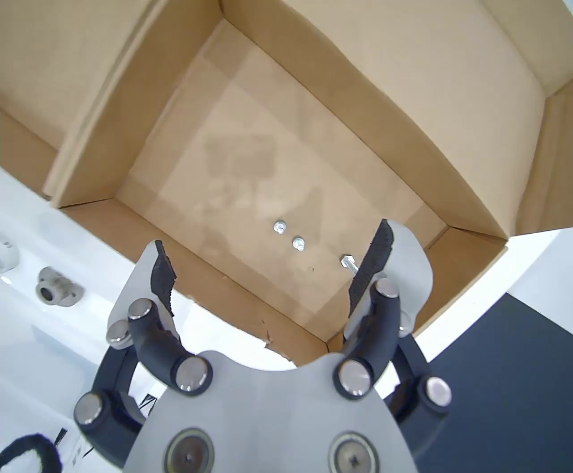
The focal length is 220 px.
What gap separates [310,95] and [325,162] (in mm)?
63

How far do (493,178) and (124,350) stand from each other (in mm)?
263

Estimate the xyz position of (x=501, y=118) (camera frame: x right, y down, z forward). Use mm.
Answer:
(200, -99, 169)

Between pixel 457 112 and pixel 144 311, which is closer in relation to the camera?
pixel 144 311

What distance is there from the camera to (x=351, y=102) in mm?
167

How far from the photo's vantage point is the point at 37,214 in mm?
153

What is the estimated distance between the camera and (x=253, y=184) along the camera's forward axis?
22.0 cm

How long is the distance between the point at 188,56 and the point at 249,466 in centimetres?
25.3

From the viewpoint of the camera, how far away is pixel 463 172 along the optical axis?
0.500 feet

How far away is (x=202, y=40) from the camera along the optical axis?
179 millimetres

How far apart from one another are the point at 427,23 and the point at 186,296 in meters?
0.296

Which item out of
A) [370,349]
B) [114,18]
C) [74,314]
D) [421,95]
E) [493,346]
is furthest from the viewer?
[493,346]

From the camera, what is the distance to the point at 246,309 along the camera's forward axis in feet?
0.731

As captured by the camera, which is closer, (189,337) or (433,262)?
(433,262)

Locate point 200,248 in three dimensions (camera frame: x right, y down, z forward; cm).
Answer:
(-8.3, 2.1, 23.9)

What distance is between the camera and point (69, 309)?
0.881 ft

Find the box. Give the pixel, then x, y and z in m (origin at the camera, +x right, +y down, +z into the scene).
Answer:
(250, 133), at (-0.025, -0.092, 0.206)

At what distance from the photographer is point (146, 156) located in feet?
0.700
